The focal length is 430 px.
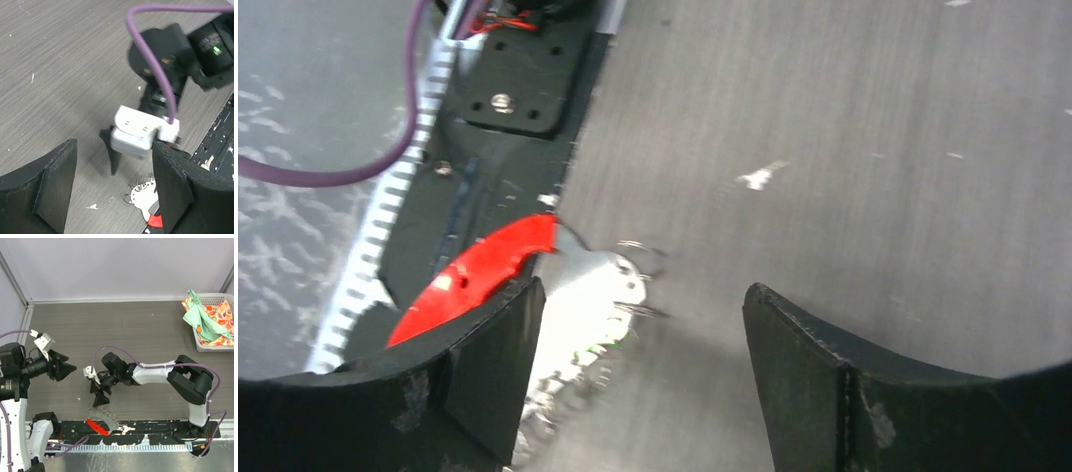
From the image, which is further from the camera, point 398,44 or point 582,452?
point 398,44

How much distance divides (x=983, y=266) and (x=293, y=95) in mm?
437

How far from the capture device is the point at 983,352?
16.3cm

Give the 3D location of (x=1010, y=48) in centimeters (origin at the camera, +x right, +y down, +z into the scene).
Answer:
(15.9, -8.5, 18.5)

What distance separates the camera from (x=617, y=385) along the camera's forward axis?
0.654 feet

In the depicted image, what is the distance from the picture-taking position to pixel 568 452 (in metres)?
0.199

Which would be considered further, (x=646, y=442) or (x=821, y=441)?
(x=646, y=442)

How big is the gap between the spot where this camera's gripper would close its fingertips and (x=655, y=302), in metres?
0.056

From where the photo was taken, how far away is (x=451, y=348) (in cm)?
8.8

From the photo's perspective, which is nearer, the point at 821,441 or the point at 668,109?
the point at 821,441

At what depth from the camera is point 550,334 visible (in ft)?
0.702

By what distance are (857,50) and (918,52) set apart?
0.085 feet

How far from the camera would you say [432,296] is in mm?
229

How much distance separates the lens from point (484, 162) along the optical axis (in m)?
0.248

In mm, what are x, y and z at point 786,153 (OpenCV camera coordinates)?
(65, -42, 202)

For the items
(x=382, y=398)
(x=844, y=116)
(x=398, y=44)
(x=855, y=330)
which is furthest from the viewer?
(x=398, y=44)

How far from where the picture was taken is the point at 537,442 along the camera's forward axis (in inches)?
8.02

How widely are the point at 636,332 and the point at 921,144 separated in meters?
0.154

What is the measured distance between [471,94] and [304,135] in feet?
0.464

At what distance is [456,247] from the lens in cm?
24.0

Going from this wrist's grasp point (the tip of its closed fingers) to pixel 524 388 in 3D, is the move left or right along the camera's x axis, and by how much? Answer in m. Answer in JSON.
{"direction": "left", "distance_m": 0.036}

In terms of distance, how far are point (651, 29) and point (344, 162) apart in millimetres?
218

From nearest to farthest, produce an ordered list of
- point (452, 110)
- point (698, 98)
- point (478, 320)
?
point (478, 320)
point (698, 98)
point (452, 110)

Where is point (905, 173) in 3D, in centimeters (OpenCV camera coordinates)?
(11.3, -3.0, 18.6)

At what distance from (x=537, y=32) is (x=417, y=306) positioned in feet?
0.562

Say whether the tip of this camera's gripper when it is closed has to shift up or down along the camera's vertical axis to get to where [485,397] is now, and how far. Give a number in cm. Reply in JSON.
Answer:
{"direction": "down", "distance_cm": 1.9}

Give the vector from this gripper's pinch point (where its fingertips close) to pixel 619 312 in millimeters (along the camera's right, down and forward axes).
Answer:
(-12, 16, 58)
